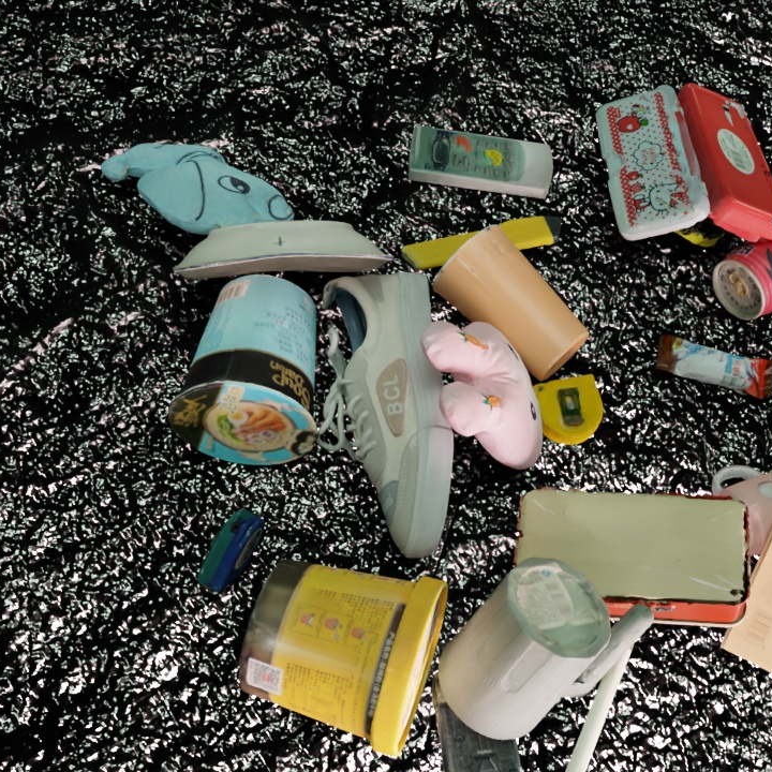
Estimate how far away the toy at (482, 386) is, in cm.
75.2
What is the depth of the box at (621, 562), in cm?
72.3
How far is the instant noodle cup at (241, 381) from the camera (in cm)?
76.0
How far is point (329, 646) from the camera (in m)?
0.612
